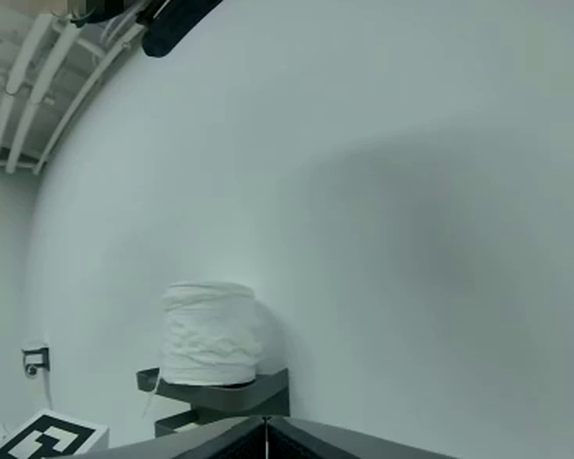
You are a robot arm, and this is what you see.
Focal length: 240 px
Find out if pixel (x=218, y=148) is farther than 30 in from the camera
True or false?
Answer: False
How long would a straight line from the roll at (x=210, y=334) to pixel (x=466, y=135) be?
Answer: 13.0 in
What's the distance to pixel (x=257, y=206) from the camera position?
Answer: 12.4 in
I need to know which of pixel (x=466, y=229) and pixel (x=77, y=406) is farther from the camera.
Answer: Pixel (x=77, y=406)
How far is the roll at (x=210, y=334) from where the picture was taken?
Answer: 7.5 in
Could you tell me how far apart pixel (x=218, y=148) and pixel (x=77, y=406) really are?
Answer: 31.3 in
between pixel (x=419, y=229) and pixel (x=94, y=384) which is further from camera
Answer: Pixel (x=94, y=384)
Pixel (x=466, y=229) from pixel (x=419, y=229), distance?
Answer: 1.8 in
